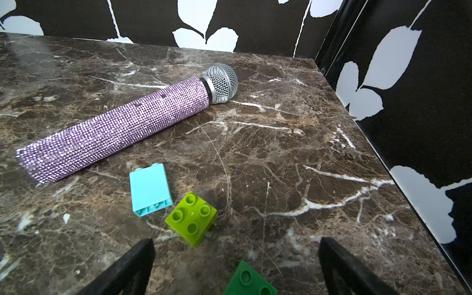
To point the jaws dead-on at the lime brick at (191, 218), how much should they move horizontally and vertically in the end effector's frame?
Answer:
Left 3.7 centimeters, then down 2.4 centimeters.
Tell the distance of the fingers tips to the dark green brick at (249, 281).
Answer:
4.8 centimeters.
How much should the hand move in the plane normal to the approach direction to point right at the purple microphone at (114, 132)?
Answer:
Left 12.2 centimeters, then up 2.9 centimeters.
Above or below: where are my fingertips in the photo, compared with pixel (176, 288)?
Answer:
Above.
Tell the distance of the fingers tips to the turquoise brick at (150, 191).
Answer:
9.9 centimeters.
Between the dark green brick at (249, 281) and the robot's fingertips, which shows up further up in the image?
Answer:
The robot's fingertips.
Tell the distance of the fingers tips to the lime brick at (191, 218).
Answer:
6.0 centimeters.
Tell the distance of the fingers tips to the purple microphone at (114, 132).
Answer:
15.7 centimeters.
